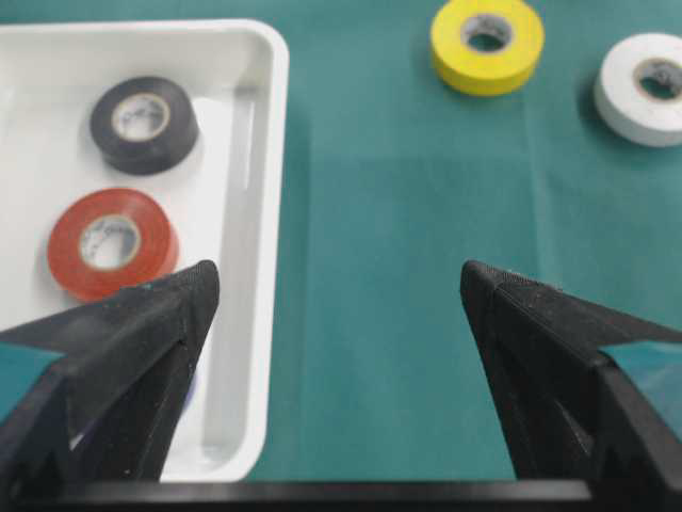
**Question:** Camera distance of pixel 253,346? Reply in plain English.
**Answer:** 35.8 cm.

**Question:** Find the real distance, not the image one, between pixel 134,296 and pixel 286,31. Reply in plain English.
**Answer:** Estimated: 40.0 cm.

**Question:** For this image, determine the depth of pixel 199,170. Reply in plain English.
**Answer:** The depth is 45.0 cm.

